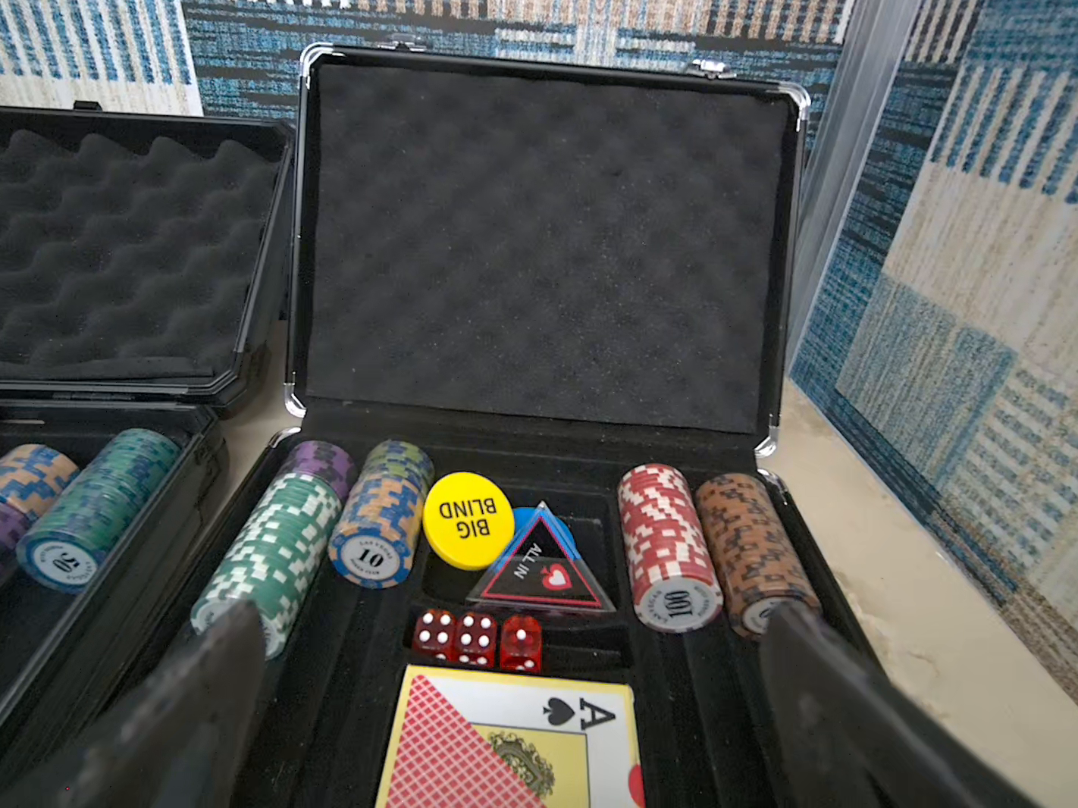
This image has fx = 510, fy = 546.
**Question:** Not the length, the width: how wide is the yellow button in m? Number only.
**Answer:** 0.048

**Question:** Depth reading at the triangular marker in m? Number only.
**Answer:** 0.254

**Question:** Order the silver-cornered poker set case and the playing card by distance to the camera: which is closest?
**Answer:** playing card

